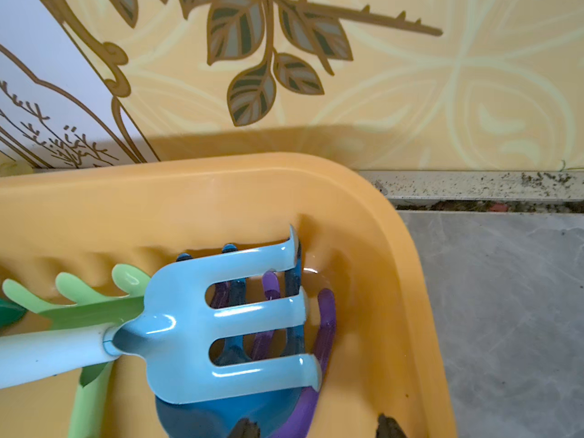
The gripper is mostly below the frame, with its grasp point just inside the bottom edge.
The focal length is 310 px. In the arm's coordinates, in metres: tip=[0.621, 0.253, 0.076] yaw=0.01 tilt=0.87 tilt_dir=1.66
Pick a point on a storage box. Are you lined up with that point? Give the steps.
Storage box: pixel (195, 175)
Where the gripper would land if lowered vertically: (319, 423)
Gap right in the picture ≈ -0.045 m
Gap up in the picture ≈ 0.086 m
Picture right, in the arm's axes = (cos(yaw), sin(yaw)) = (cos(0.01), sin(0.01)) = (1.000, 0.010)
Picture up, in the arm's axes = (-sin(yaw), cos(yaw)) = (-0.010, 1.000)
Move = gap right * picture right + gap up * picture up = -0.045 * (1.000, 0.010) + 0.086 * (-0.010, 1.000) = (-0.046, 0.086) m
New position = tip + move = (0.621, 0.253) + (-0.046, 0.086) = (0.575, 0.339) m
Length of the move = sqrt((-0.046)^2 + 0.086^2) = 0.098 m
Lined up (within 0.02 m)? 0.098 >= 0.02, so no
